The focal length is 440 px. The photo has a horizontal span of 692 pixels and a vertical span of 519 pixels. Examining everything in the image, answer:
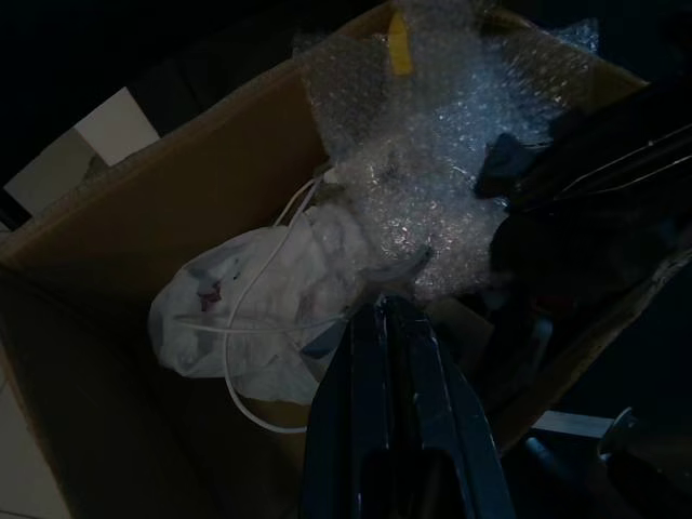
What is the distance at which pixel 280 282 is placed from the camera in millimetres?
360

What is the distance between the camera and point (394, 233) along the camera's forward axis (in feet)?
1.051

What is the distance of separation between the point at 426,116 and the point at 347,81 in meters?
0.065

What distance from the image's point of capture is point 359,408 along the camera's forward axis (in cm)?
7.3

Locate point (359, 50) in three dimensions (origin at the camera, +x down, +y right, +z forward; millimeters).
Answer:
(-153, 6, 324)

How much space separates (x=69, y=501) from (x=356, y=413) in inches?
8.26

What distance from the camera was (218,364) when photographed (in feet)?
1.195

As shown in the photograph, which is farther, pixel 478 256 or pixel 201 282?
pixel 201 282

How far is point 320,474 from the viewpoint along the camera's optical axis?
0.066 metres

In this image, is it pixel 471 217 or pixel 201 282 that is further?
pixel 201 282

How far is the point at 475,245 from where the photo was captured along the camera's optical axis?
29.7 centimetres

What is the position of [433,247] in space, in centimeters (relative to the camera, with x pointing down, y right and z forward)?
(-0.8, 5.7, 30.7)

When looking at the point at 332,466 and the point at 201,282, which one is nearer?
the point at 332,466

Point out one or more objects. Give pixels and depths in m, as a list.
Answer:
- crumpled white plastic bag (255,296): 0.368 m

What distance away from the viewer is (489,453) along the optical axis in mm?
66

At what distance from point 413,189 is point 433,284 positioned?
0.225ft

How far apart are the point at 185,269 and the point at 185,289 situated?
0.021m

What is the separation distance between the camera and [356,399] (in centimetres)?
7.4
